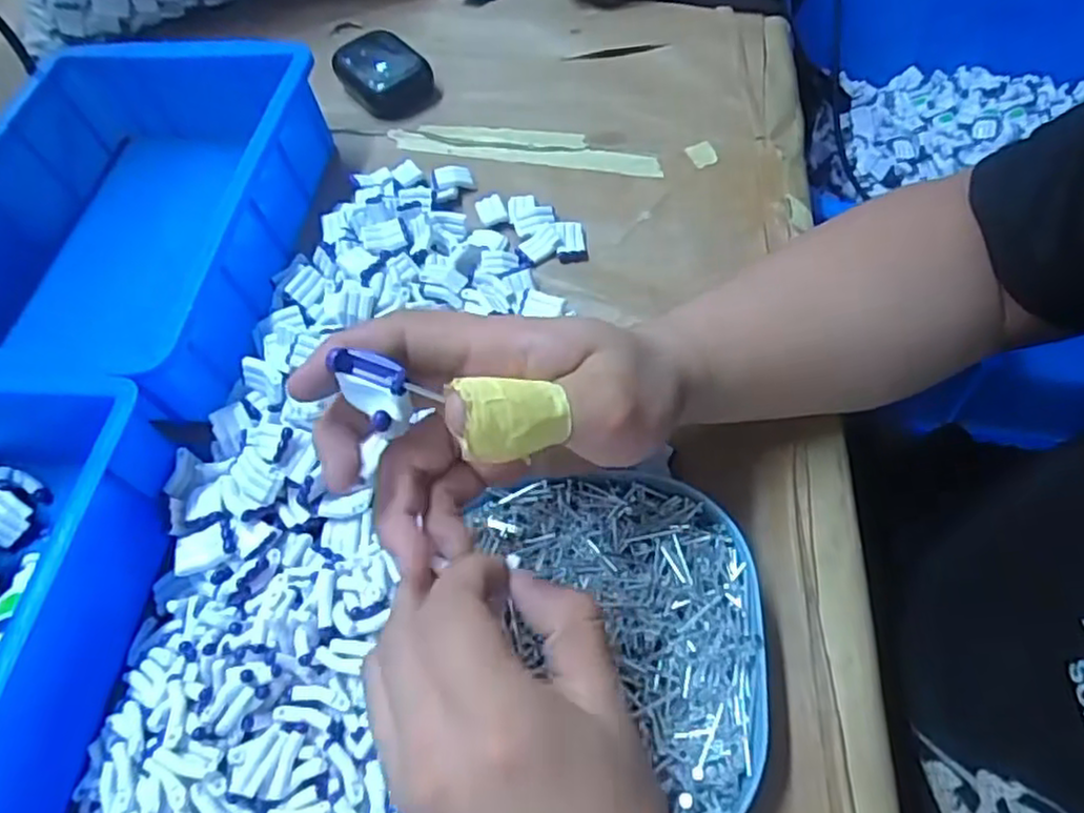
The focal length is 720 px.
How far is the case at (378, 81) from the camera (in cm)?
51.8
